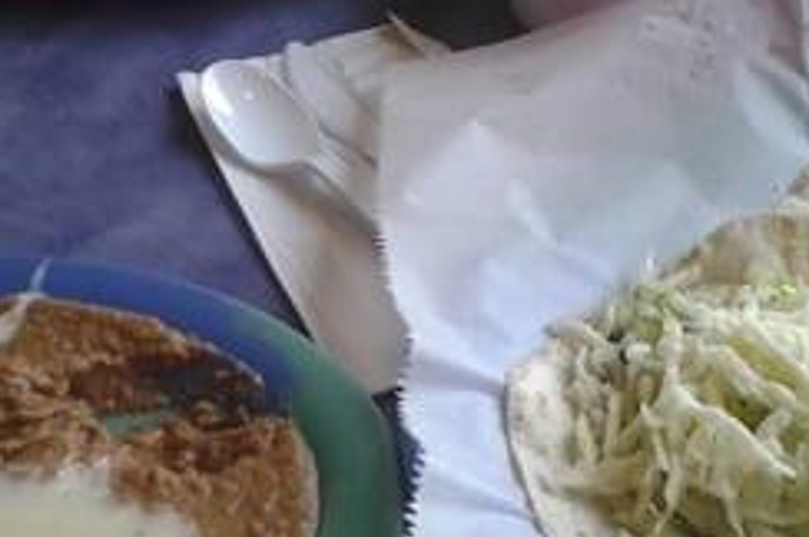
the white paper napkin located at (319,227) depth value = 28.6 inches
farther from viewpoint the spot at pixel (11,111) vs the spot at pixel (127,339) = The spot at pixel (11,111)
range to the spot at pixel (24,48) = 31.8 inches
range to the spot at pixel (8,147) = 30.1 inches
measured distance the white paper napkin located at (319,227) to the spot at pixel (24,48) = 5.8 inches
